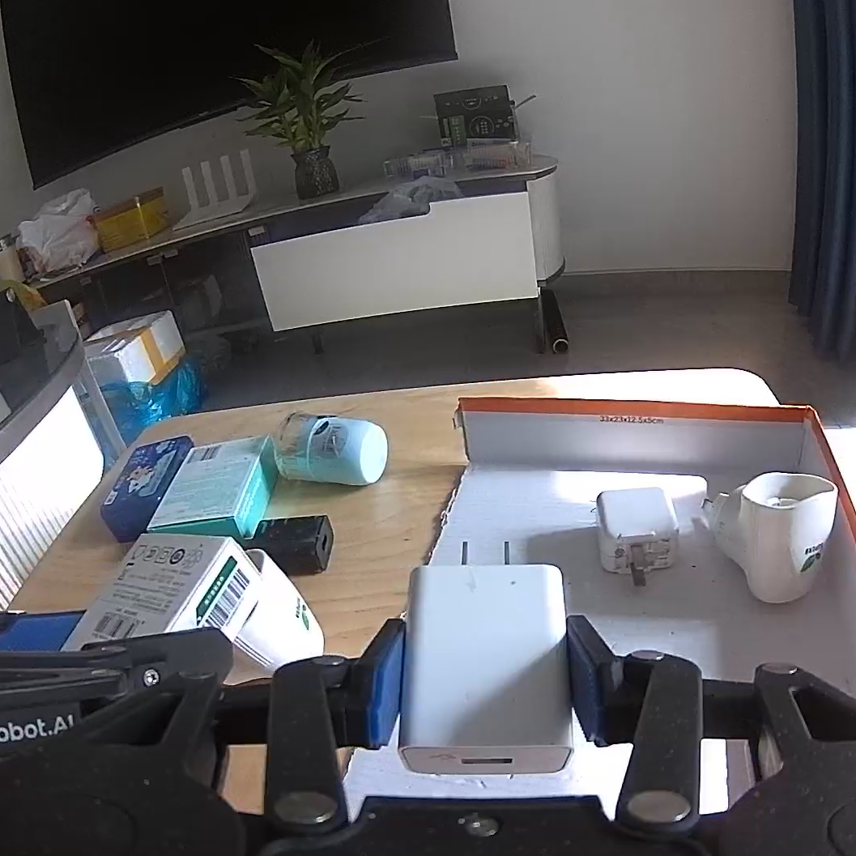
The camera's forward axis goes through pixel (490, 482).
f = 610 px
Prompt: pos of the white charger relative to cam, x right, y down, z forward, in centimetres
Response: [0.1, 3.3, 12.1]

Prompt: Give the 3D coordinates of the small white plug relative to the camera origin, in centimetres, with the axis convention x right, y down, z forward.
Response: [7.9, 2.1, 29.3]

